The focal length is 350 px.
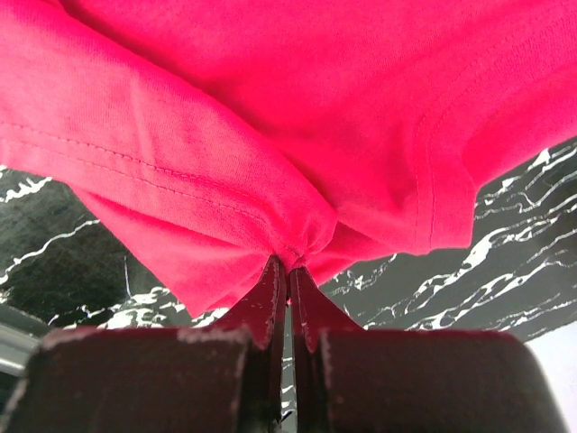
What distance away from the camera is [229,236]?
143 millimetres

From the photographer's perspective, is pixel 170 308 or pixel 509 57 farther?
pixel 170 308

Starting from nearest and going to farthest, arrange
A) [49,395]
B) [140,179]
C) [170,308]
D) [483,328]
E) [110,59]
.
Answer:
[49,395] < [110,59] < [140,179] < [170,308] < [483,328]

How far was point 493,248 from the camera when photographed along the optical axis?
0.229 metres

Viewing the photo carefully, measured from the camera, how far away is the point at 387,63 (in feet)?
0.429

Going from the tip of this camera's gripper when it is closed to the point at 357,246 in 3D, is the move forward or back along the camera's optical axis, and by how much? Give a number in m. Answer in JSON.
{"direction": "forward", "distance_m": 0.024}

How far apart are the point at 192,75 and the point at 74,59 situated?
0.117 feet

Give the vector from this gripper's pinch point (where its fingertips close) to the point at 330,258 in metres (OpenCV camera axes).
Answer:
(0.021, -0.001, 0.026)

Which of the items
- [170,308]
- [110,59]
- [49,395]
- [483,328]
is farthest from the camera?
[483,328]

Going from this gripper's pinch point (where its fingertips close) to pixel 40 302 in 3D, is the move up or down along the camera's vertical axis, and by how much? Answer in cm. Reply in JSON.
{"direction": "down", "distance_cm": 2.4}

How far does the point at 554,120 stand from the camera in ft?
0.476

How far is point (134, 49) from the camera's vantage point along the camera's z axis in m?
0.115

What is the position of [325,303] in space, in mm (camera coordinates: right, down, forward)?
(9, 22, 93)

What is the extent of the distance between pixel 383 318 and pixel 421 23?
198 millimetres

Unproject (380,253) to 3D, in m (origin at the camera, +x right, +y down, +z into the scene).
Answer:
(0.044, 0.017, 0.176)

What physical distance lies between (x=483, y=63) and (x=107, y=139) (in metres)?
0.146

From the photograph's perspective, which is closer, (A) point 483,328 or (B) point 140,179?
(B) point 140,179

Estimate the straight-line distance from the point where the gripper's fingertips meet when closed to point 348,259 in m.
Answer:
0.040

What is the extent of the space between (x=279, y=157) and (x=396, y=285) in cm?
14.3

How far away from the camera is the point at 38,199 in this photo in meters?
0.146

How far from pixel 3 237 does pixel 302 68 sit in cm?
14.8

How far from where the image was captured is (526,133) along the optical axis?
148 millimetres

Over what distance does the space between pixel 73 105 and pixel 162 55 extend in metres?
0.034

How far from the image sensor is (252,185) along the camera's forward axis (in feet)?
0.438

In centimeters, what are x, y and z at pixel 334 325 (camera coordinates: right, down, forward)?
(1.0, 2.3, 7.9)

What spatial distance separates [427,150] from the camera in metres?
0.151

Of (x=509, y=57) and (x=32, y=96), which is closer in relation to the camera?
(x=32, y=96)
